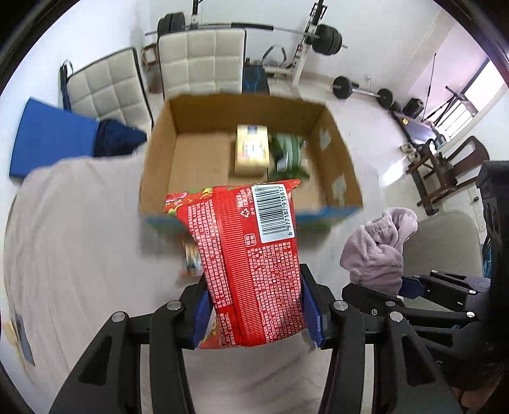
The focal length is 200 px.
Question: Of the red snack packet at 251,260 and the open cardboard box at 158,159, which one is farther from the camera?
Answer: The open cardboard box

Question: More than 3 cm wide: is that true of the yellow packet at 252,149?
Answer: Yes

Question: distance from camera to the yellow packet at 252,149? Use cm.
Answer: About 36.0 cm

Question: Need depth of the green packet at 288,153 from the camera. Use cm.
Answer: About 36.1 cm

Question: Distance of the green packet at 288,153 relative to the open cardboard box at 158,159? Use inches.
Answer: About 9.6 in

